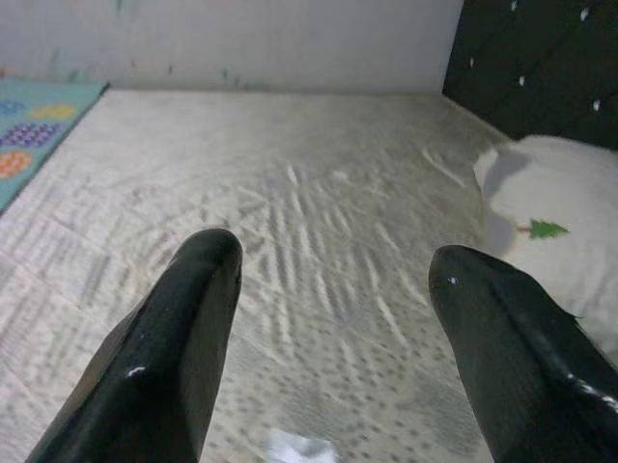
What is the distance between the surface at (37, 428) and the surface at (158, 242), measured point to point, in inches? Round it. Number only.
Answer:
13
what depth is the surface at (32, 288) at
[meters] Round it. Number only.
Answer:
0.57
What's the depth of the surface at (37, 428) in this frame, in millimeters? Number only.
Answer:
407
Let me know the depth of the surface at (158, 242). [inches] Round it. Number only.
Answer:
26
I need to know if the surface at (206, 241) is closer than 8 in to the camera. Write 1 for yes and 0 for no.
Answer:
1
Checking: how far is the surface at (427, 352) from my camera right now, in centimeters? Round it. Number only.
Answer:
52
